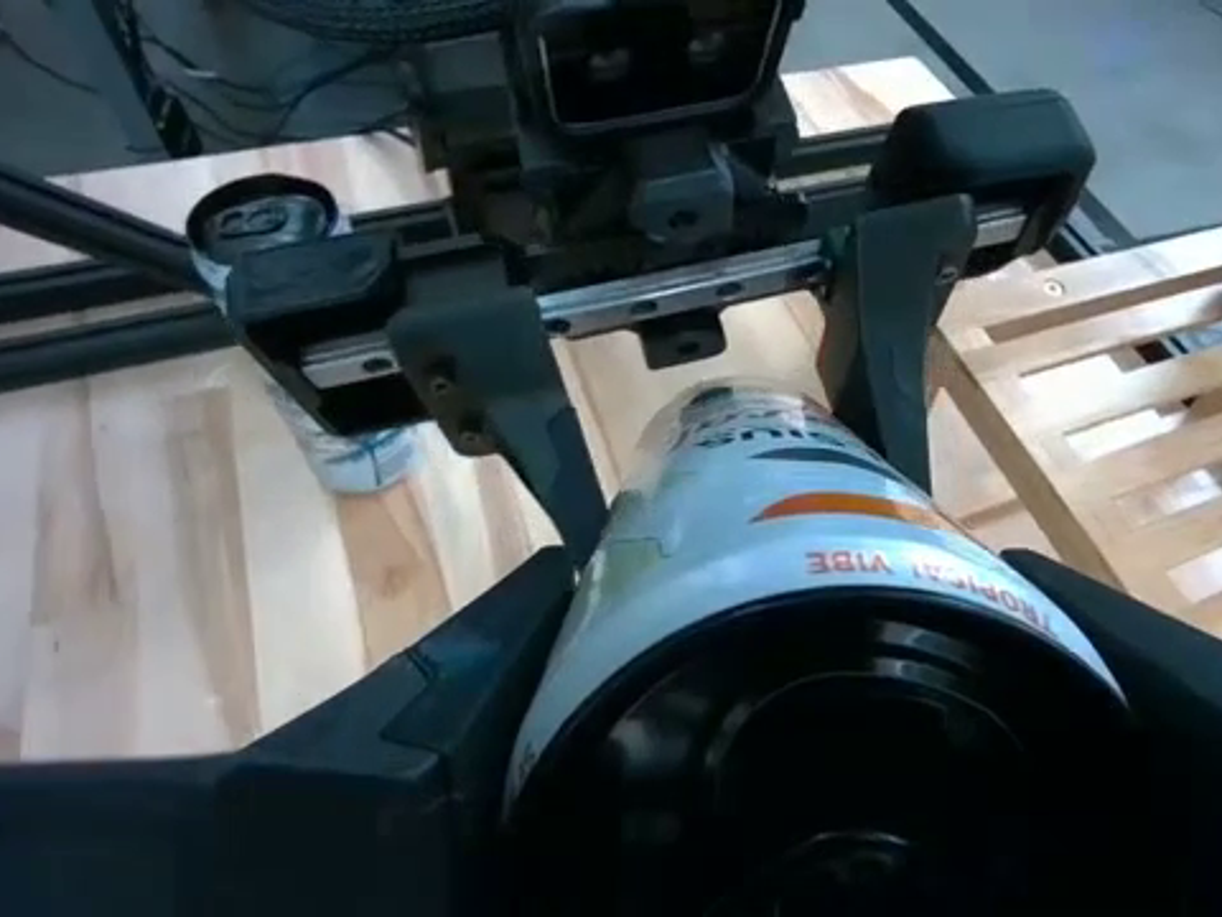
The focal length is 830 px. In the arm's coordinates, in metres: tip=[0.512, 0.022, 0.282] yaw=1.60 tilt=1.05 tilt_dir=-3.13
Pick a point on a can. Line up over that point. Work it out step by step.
Can: pixel (795, 551)
Spot straight below the gripper: (818, 591)
Gap right in the image ≈ -0.007 m
Gap up in the image ≈ -0.017 m, ignoring height (the point only appears above the landing spot because of the viewpoint)
Image right, in the arm's axes = (cos(yaw), sin(yaw)) = (cos(1.60), sin(1.60)) = (-0.029, 1.000)
Image up, in the arm's axes = (-sin(yaw), cos(yaw)) = (-1.000, -0.029)
Move = gap right × image right + gap up × image up = -0.007 × (-0.029, 1.000) + (-0.017) × (-1.000, -0.029) = (0.017, -0.007) m
Goal = tip + move = (0.512, 0.022) + (0.017, -0.007) = (0.529, 0.015) m
Distance to move = √(0.017² + (-0.007)²) = 0.018 m
Lined up already (within 0.02 m)? 0.018 < 0.02, so yes
